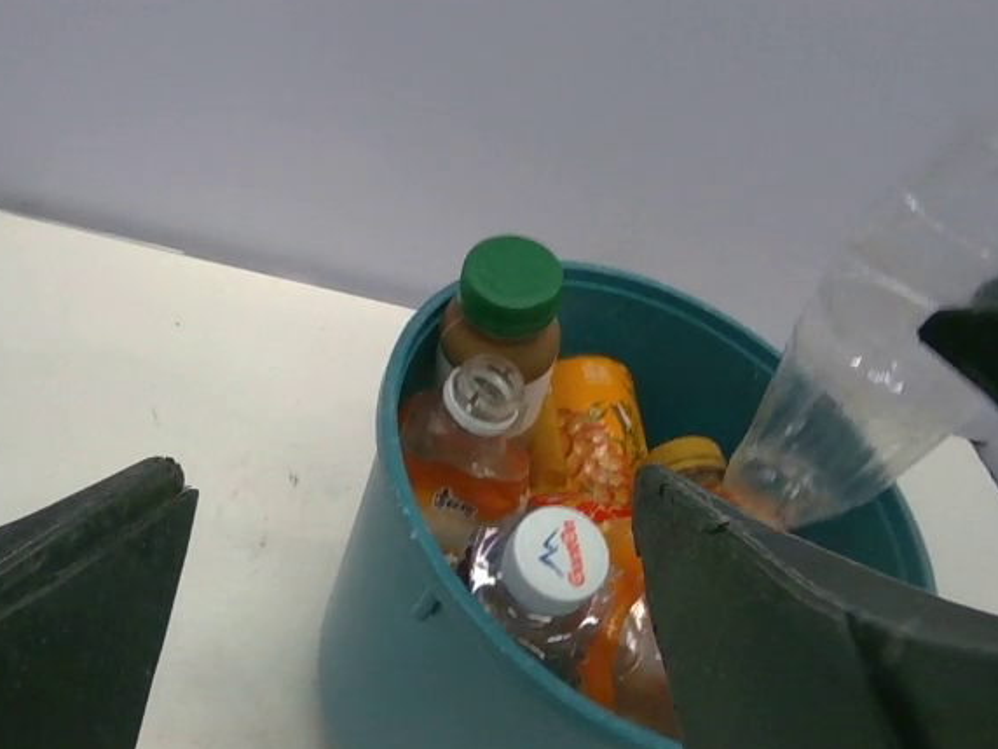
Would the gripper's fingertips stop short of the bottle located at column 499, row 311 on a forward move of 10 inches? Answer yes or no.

no

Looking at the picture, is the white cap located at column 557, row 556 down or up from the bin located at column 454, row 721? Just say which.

up

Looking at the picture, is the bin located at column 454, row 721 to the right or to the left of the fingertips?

right

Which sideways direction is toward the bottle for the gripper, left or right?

right

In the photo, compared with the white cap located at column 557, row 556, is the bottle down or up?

up

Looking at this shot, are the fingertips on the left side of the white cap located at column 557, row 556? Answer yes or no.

yes

